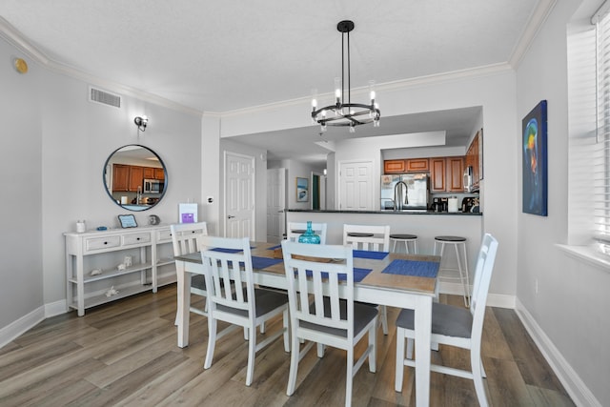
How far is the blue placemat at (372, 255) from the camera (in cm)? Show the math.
Edges: (352, 252), (388, 255)
Physical size ≈ 29.2 cm
Size in the image = √((388 − 352)² + (255 − 252)²) = 36 px
Focal length ≈ 310 px
Distance from the camera = focal length × physical size ÷ size in the image = 310 × 29.2 ÷ 36 = 251.4 cm
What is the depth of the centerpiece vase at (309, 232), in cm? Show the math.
Edges: (309, 221), (309, 244)
Physical size ≈ 17.7 cm
Size in the image = 244 − 221 = 23 px
Distance from the camera = focal length × physical size ÷ size in the image = 310 × 17.7 ÷ 23 = 238.6 cm
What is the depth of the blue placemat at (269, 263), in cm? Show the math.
Edges: (251, 259), (282, 262)
Physical size ≈ 23.6 cm
Size in the image = √((282 − 251)² + (262 − 259)²) = 31 px
Distance from the camera = focal length × physical size ÷ size in the image = 310 × 23.6 ÷ 31 = 236.0 cm
